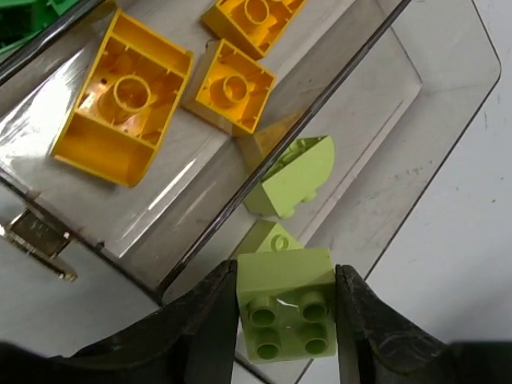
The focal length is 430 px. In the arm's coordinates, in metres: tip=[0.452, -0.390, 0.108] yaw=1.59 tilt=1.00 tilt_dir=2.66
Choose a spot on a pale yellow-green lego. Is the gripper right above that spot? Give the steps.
Pale yellow-green lego: at (287, 306)
Going straight down, the gripper lands at: (288, 273)
Error right in the image: about -0.006 m
Error up in the image: about -0.009 m
Image right, in the arm's axes = (cos(yaw), sin(yaw)) = (cos(1.59), sin(1.59)) = (-0.019, 1.000)
Image up, in the arm's axes = (-sin(yaw), cos(yaw)) = (-1.000, -0.019)
Move = error right * image right + error up * image up = -0.006 * (-0.019, 1.000) + (-0.009) * (-1.000, -0.019) = (0.009, -0.006) m
Goal = tip + move = (0.452, -0.390) + (0.009, -0.006) = (0.461, -0.396) m
Length of the move = sqrt(0.009^2 + (-0.006)^2) = 0.011 m
Lined up (within 0.02 m)? 0.011 < 0.02, so yes
